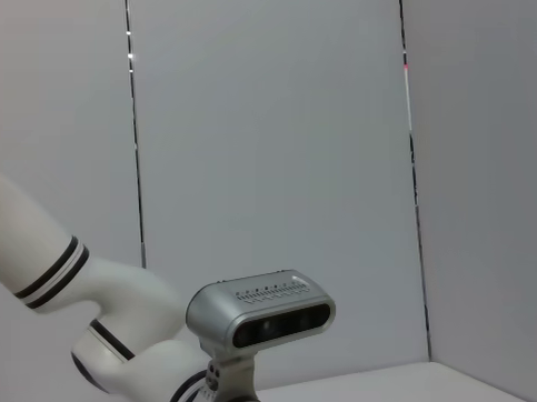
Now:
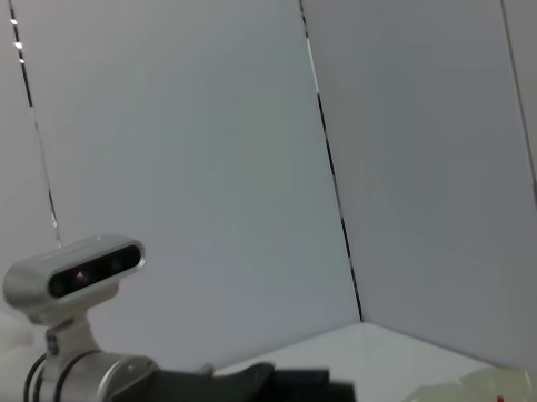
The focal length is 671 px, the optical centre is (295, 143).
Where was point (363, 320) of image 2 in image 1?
[431, 359]
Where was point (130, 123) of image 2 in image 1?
[222, 133]
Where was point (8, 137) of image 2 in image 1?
[108, 133]
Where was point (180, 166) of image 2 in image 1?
[265, 180]
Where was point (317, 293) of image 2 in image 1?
[387, 327]
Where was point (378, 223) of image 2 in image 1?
[459, 262]
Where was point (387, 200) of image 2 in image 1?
[471, 238]
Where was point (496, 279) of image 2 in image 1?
out of view
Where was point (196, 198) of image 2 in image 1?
[276, 214]
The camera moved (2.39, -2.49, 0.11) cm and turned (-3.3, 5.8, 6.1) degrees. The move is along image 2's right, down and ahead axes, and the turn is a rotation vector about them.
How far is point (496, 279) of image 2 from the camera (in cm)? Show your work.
In image 1: out of view, so can't triangulate
Depth by eye ≈ 73.9 cm
